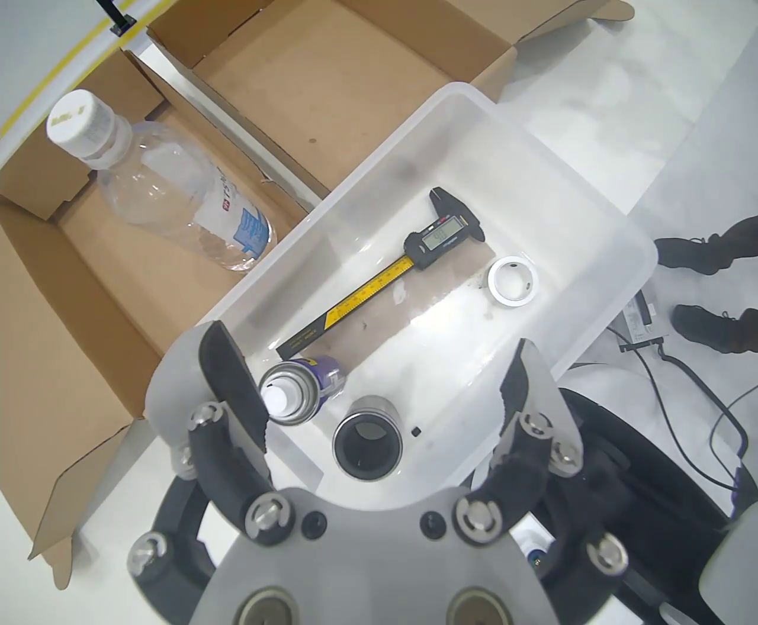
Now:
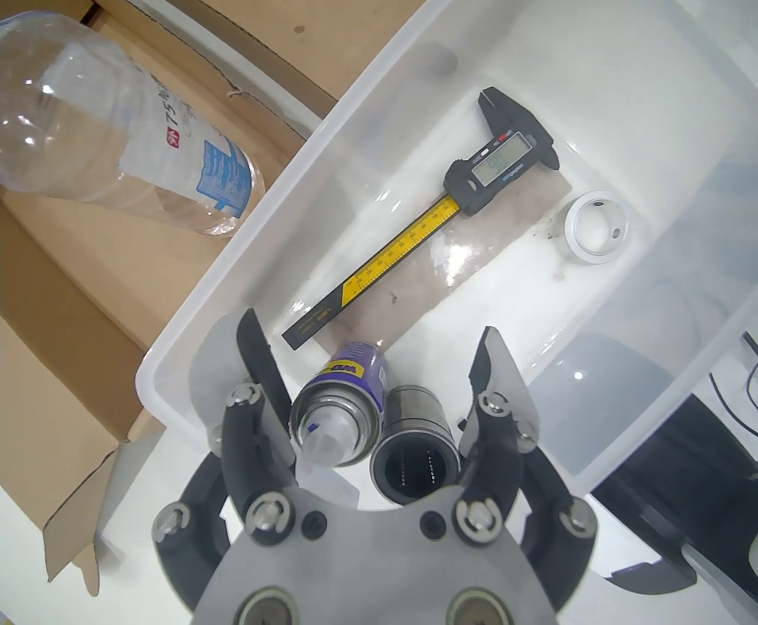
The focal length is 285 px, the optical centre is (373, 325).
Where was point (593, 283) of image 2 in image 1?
[514, 322]
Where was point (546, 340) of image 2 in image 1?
[480, 364]
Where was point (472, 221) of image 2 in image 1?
[424, 274]
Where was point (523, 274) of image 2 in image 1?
[461, 313]
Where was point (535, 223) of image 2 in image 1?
[469, 277]
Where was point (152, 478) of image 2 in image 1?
[142, 473]
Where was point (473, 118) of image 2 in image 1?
[425, 206]
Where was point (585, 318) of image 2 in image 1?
[509, 348]
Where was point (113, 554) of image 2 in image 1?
[88, 552]
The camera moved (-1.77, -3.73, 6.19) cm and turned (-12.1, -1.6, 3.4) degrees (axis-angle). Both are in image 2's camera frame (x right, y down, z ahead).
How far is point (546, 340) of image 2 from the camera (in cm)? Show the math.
Match in image 1: (480, 364)
Lens distortion: small
Corrected for the turn = (480, 364) rotated by (12.1, 1.6, -3.4) degrees = (489, 297)
Shift in x = 489 - 546 = -57 px
Pixels from centre = 489 - 373 = 116 px
Depth = (focal length * move right - pixels from centre * move ahead) / shift = (285 * (-1.77) - 116 * 6.19) / (-57) = (-504.45 - 718.04) / (-57) = -1222.49 / (-57) = 21.4 cm
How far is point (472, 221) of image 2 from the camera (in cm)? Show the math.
Match in image 1: (424, 274)
Lens distortion: small
Corrected for the turn = (424, 274) rotated by (12.1, 1.6, -3.4) degrees = (431, 204)
Shift in x = 431 - 472 = -41 px
Pixels from centre = 431 - 373 = 58 px
Depth = (focal length * move right - pixels from centre * move ahead) / shift = (285 * (-1.77) - 58 * 6.19) / (-41) = (-504.45 - 359.02) / (-41) = -863.47 / (-41) = 21.1 cm
